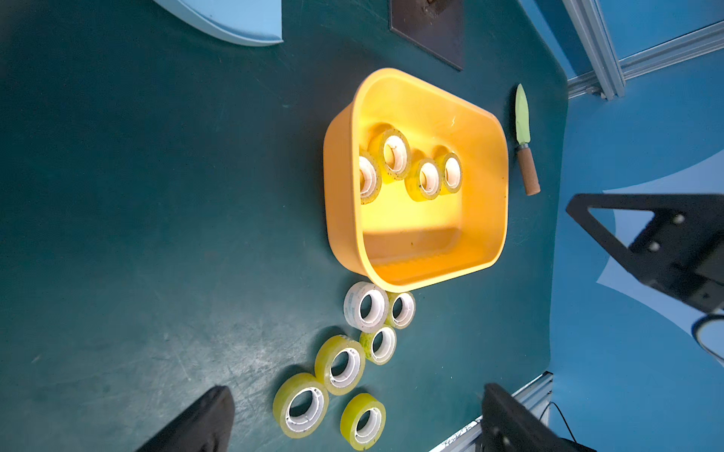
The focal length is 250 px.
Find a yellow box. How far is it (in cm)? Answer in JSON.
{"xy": [411, 243], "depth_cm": 30.5}
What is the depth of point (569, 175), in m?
0.643
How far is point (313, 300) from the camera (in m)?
0.232
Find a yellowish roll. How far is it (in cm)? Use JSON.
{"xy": [380, 355], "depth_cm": 27.2}
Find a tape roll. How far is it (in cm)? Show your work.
Position in the image: (298, 426)
Opposite edges: (281, 386), (319, 424)
Size in pixels = sqrt((319 - 281)**2 + (424 - 386)**2) = 54 px
Physical size ~ 4.8 cm
Depth = focal length * physical size / size in pixels = 250 * 4.8 / 54 = 22.2 cm
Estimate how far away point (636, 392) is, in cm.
56.4
